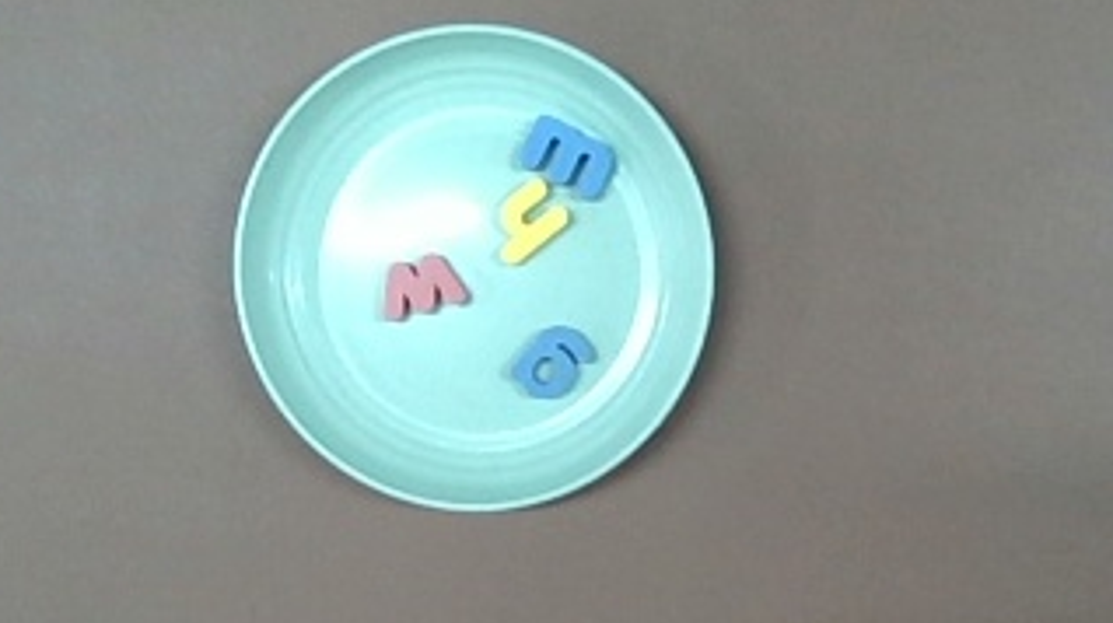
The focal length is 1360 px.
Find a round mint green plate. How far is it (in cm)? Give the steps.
Pixel: (467, 376)
Endpoints: (474, 26), (474, 509)
Size in the image = 509 - 26 = 483 px
Physical size ≈ 20.0 cm
Distance = focal length · physical size / size in the image = 1360 · 20.0 / 483 = 56.3 cm
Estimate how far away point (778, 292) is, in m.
0.59
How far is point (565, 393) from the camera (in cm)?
58.6
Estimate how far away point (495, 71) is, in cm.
56.8
